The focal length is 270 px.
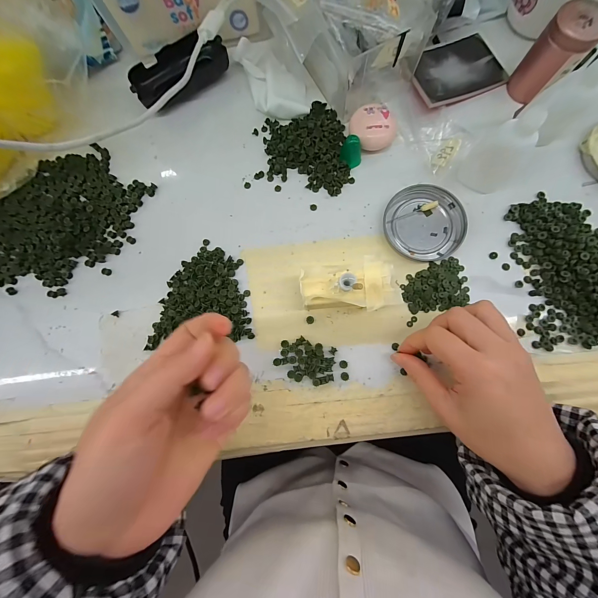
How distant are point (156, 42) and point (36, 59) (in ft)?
0.417

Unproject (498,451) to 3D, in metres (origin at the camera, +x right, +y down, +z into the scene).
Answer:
(0.136, 0.104, 0.185)

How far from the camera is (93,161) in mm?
308

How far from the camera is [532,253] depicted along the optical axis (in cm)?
26.3

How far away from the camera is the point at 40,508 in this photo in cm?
12.9

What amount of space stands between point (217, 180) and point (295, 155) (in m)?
0.090

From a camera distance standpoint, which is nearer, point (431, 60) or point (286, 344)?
point (286, 344)

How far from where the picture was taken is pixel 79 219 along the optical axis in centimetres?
29.1

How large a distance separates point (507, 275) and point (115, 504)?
345 mm

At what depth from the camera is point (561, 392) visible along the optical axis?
0.792 ft

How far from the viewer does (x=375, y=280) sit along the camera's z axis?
0.786ft

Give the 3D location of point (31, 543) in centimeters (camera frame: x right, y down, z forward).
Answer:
(-11.7, 10.7, 11.8)

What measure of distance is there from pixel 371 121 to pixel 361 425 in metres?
0.300

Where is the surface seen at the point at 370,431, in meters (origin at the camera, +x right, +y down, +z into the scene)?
(0.067, 0.123, 0.252)

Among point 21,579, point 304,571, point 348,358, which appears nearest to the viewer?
point 21,579

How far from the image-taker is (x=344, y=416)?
10.02 inches

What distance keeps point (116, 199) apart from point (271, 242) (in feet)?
0.592

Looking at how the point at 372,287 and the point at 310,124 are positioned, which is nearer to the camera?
the point at 372,287

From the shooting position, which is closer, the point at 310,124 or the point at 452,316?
the point at 452,316

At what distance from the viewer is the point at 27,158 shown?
0.989ft

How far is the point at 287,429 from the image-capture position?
0.845 feet

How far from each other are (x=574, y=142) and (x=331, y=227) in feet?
0.876

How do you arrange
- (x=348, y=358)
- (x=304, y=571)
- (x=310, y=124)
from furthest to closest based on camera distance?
1. (x=310, y=124)
2. (x=348, y=358)
3. (x=304, y=571)
